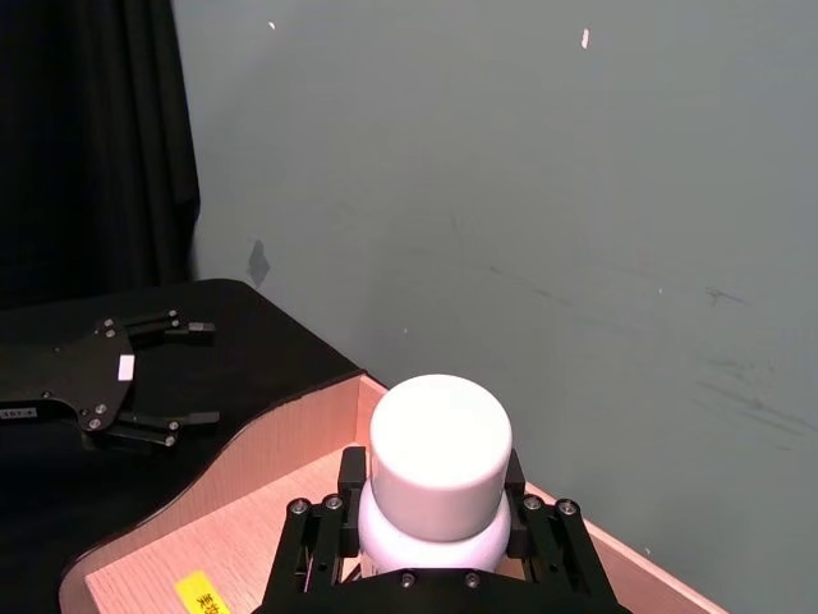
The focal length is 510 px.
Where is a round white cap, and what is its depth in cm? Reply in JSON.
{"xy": [439, 429], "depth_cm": 12.3}
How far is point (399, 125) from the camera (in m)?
0.49
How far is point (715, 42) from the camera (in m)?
0.29
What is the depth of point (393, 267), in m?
0.55
